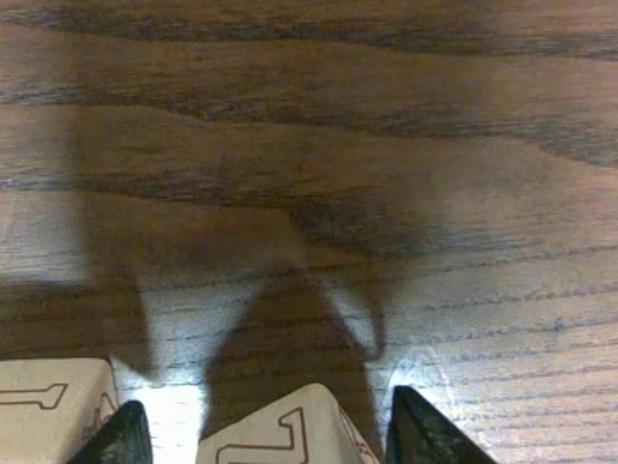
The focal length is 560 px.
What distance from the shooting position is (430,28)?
9.1cm

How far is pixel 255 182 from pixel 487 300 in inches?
1.89

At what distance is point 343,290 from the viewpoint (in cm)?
10.3

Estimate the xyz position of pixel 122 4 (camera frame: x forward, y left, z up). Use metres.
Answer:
(0.085, 0.029, 0.036)

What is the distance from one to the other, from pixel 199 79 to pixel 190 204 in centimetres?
2.1

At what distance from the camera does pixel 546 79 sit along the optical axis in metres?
0.10

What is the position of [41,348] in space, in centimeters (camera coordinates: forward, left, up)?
(10.1, 5.1, -2.2)

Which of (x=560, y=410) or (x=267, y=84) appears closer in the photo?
(x=267, y=84)

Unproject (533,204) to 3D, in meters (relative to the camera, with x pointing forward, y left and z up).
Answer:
(0.101, -0.039, 0.005)

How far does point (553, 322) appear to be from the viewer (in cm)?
10.8

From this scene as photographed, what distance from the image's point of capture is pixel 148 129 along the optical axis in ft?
0.30

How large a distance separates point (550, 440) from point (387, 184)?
2.54 inches

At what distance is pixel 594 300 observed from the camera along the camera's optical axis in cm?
10.8

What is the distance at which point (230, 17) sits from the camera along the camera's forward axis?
0.09 meters

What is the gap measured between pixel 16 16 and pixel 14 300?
0.05m

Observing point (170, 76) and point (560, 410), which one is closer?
point (170, 76)

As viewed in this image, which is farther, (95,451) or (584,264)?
(584,264)

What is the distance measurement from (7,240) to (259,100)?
0.168ft

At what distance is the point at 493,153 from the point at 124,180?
0.06 m

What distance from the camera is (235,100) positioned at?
0.299 ft

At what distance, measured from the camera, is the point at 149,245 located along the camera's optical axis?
97mm
